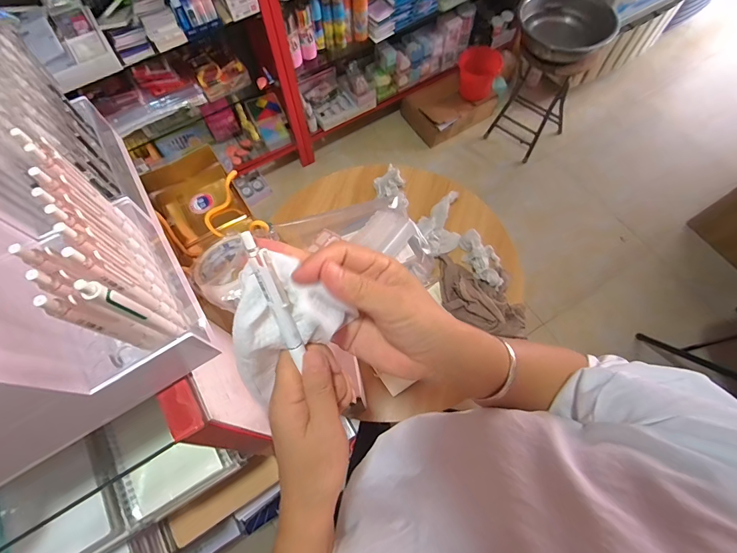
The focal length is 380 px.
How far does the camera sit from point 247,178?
166.5 centimetres

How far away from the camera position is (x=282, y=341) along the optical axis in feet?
0.866

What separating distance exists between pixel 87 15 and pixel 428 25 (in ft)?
3.822

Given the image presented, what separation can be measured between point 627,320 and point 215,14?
5.787ft

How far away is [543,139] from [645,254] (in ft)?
2.280

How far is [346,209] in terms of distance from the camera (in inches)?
32.37

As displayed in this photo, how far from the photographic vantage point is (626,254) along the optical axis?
1496 mm

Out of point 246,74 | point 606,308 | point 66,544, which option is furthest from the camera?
point 606,308

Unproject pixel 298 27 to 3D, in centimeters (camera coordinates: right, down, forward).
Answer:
(-23.1, -82.2, 125.1)

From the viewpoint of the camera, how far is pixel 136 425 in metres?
0.464

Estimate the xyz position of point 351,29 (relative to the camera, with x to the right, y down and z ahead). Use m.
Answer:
(-0.061, -0.887, 1.358)

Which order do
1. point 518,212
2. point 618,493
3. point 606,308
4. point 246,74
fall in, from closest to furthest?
point 618,493
point 246,74
point 606,308
point 518,212

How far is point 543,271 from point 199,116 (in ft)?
5.103

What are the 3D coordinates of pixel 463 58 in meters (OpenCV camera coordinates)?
(0.398, -0.911, 1.582)

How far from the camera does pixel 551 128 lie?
5.685ft

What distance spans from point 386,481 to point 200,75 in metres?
1.333

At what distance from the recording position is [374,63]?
1.555m

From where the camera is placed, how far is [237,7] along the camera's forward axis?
1.061 meters

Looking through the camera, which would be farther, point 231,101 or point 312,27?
point 231,101

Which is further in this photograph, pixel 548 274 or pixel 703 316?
pixel 548 274

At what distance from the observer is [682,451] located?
0.225 metres

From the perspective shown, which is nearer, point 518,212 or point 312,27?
point 312,27

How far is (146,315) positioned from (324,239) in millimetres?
519
